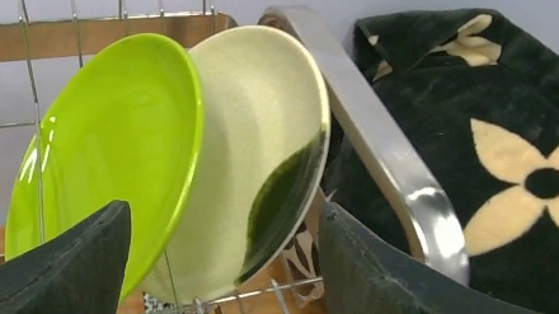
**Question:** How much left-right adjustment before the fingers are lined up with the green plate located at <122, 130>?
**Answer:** Left: 5.6 cm.

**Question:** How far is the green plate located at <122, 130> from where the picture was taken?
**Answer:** About 25.5 cm.

